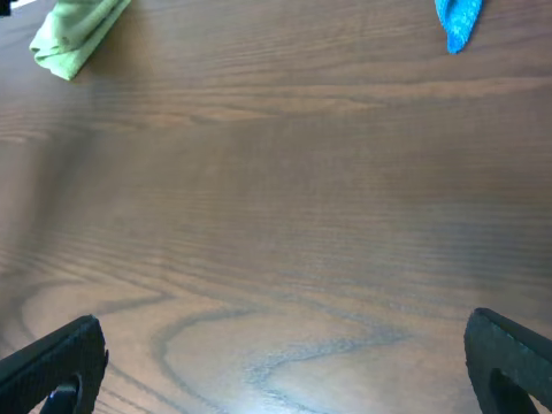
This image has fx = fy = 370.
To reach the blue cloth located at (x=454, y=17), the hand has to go right.
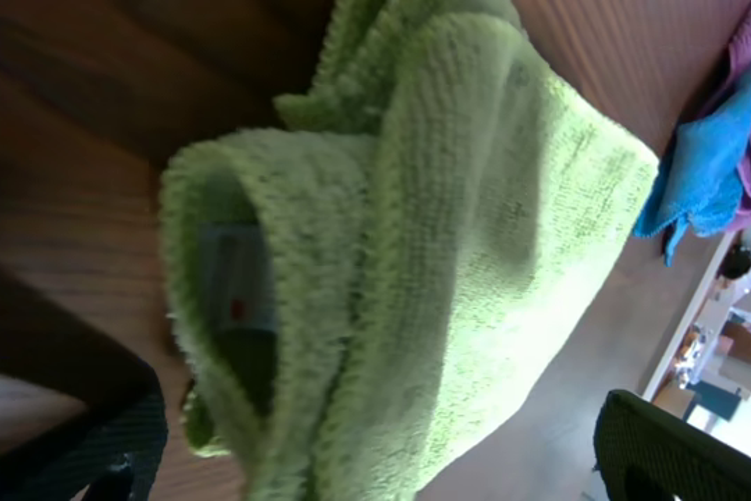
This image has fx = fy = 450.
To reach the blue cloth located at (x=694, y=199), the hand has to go right.
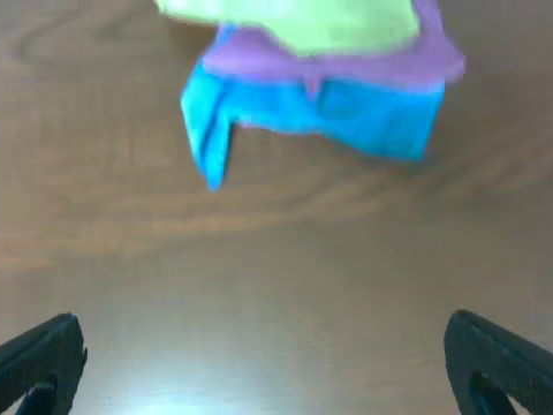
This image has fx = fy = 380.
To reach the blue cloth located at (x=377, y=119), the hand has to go right.
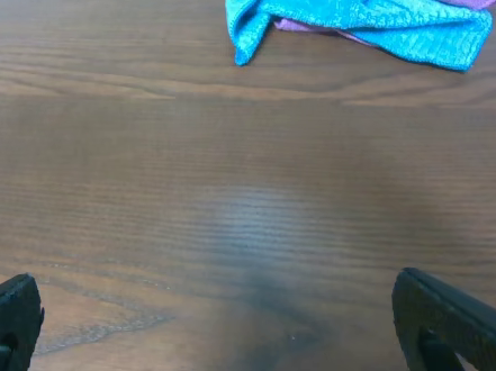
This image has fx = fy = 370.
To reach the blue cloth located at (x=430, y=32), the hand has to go right.
